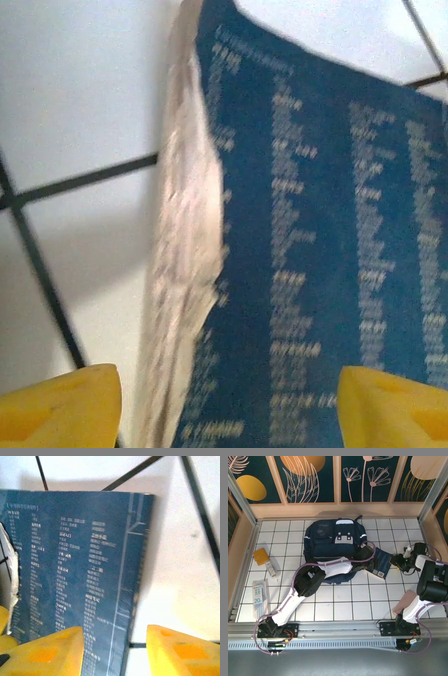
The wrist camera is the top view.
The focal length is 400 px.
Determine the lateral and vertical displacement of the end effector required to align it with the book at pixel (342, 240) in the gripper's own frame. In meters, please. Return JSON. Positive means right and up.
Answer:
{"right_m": 0.039, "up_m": 0.014}
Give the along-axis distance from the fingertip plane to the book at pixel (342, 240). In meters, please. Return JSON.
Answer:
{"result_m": 0.051}
